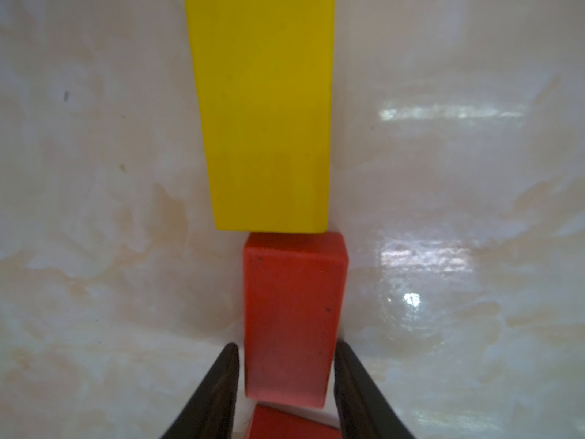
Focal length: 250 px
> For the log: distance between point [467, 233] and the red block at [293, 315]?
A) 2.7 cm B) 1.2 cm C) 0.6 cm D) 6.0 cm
D
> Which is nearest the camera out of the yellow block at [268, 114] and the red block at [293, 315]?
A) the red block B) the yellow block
B
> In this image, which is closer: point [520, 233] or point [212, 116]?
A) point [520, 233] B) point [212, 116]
B
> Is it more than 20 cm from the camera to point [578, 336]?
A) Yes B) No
B
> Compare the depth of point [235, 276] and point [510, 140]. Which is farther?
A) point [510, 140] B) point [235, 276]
B
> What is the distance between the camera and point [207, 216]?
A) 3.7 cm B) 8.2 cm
B
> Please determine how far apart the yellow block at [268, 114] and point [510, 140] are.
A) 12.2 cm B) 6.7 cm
B
